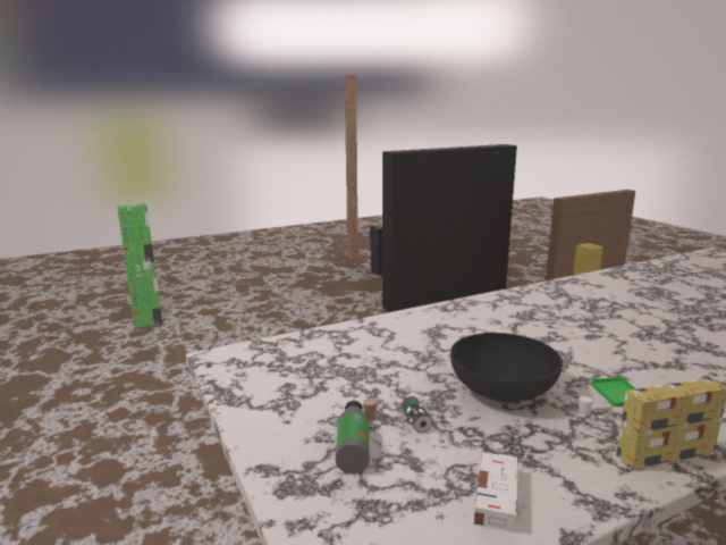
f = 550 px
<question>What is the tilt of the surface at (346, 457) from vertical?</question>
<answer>Roughly 0 degrees.</answer>
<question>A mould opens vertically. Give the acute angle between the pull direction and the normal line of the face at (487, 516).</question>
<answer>Roughly 89 degrees.</answer>
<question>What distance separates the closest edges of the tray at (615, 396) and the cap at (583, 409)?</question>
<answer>Roughly 5.1cm.</answer>
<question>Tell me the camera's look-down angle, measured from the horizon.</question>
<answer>Roughly 18 degrees.</answer>
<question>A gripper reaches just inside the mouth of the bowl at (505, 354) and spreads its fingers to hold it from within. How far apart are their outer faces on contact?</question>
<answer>Roughly 19.1cm.</answer>
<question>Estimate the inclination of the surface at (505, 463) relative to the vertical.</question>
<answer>Roughly 90 degrees.</answer>
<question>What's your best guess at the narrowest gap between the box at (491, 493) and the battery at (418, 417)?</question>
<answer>Roughly 11.1cm.</answer>
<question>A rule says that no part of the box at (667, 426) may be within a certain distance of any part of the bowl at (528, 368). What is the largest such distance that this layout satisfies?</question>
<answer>Roughly 13.4cm.</answer>
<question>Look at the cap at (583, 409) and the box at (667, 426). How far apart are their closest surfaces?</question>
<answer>Roughly 10.7cm.</answer>
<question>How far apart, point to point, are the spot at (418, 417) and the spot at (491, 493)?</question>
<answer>Roughly 19.2cm.</answer>
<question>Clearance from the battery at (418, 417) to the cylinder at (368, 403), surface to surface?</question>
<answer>Roughly 4.3cm.</answer>
